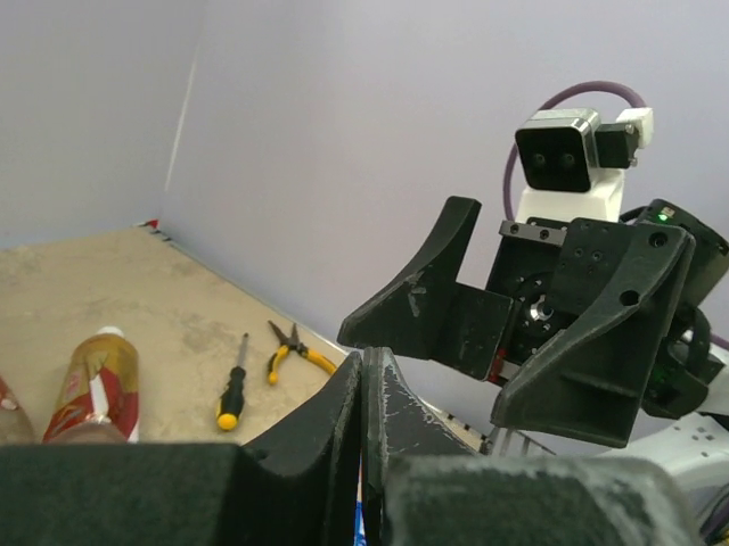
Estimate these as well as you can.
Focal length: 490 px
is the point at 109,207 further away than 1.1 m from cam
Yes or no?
no
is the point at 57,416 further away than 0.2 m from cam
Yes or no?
yes
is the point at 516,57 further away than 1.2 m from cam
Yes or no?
no
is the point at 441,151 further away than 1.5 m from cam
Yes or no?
no
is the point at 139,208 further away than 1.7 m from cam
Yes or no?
no
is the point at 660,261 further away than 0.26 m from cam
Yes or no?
no
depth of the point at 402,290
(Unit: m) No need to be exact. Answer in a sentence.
The distance from the camera to the point at 402,290 is 0.26 m.
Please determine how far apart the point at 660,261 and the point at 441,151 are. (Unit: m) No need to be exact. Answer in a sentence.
Measured in 3D, the distance from the point at 660,261 to the point at 441,151 is 0.53 m.
